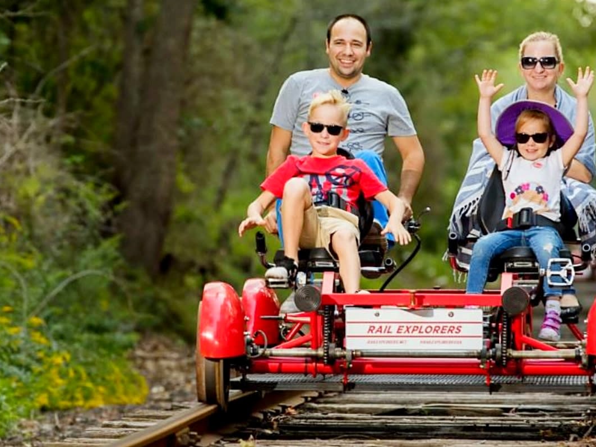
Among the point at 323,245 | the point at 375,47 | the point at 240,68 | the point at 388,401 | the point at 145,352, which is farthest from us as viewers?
the point at 375,47

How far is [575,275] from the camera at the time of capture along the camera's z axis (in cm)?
1659

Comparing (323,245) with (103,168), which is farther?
(103,168)

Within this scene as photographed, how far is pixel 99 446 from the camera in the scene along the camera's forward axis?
14.9 m

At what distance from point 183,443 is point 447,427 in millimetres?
1912

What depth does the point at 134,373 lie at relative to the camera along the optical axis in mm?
26360

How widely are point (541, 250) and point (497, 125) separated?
43.2 inches

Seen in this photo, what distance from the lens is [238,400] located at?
1844cm

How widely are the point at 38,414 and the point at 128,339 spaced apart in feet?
21.7

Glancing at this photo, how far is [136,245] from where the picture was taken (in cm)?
3568

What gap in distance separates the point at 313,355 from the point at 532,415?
2.71 meters

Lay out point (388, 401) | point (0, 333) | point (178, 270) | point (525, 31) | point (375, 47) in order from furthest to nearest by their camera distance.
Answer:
1. point (525, 31)
2. point (375, 47)
3. point (178, 270)
4. point (0, 333)
5. point (388, 401)

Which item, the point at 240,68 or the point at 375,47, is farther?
the point at 375,47

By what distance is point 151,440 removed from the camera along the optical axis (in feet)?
48.8

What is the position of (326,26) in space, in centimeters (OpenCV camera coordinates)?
(47, -331, 5247)

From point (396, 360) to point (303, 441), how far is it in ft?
2.82

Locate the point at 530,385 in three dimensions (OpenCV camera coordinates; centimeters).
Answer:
(116, 80, 1559)

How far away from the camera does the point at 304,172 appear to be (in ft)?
54.9

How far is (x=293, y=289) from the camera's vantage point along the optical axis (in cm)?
1686

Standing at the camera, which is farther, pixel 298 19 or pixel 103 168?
pixel 298 19

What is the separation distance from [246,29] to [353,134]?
1258 inches

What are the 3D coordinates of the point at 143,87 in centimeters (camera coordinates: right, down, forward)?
(-177, -156, 3596)

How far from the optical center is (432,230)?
72158mm
